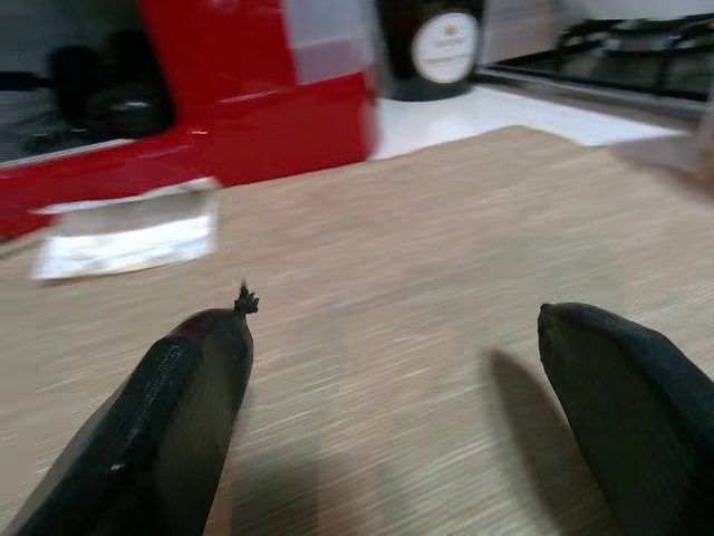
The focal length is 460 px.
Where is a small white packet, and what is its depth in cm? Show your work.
Location: (128, 233)
Edges: (41, 248), (217, 215)
Apparent size = √((217 - 41)² + (248 - 215)²) = 179 px
True size ≈ 7.9 cm
Distance = focal length · true size / apparent size = 460 · 7.9 / 179 = 20.3 cm
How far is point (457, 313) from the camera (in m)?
0.138
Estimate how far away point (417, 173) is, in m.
0.240
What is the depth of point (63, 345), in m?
0.148
